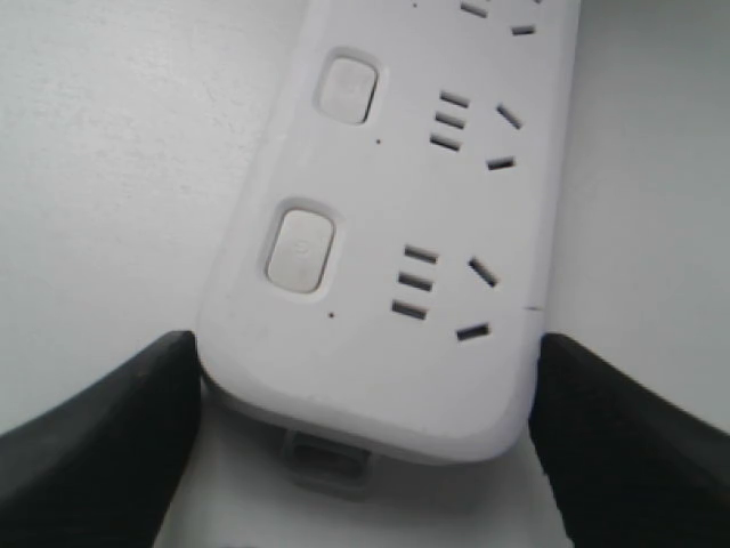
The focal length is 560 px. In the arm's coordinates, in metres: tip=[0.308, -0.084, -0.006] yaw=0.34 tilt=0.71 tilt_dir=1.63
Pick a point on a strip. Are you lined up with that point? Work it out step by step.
Strip: at (376, 354)
Spot straight below the gripper: (370, 398)
Offset right in the image ~ -0.004 m
Offset up in the image ~ 0.006 m
Image right, in the arm's axes = (cos(yaw), sin(yaw)) = (cos(0.34), sin(0.34)) = (0.943, 0.333)
Image up, in the arm's axes = (-sin(yaw), cos(yaw)) = (-0.333, 0.943)
Move = offset right * image right + offset up * image up = -0.004 * (0.943, 0.333) + 0.006 * (-0.333, 0.943) = (-0.006, 0.004) m
Target = tip + move = (0.308, -0.084) + (-0.006, 0.004) = (0.302, -0.080) m
Length of the move = sqrt((-0.006)**2 + 0.004**2) = 0.007 m
Lined up (within 0.02 m)? 0.007 < 0.02, so yes
